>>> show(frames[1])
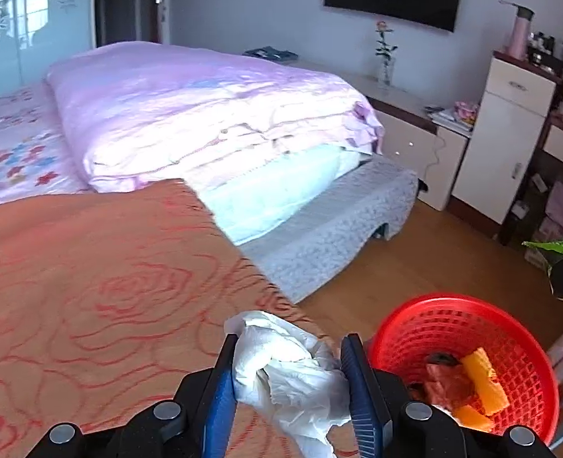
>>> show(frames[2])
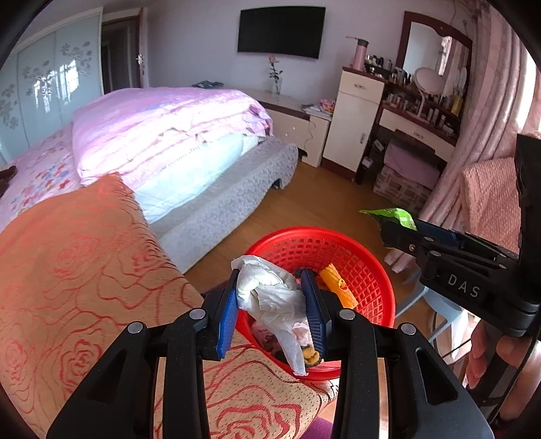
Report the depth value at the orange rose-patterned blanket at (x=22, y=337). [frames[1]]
20.5 cm

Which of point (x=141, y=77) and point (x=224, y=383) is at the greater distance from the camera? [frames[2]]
Point (x=141, y=77)

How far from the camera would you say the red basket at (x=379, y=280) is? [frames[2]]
25.0 cm

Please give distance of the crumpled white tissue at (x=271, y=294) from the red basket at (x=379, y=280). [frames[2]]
21.8 cm

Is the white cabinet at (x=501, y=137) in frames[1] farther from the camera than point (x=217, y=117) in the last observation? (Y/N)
Y

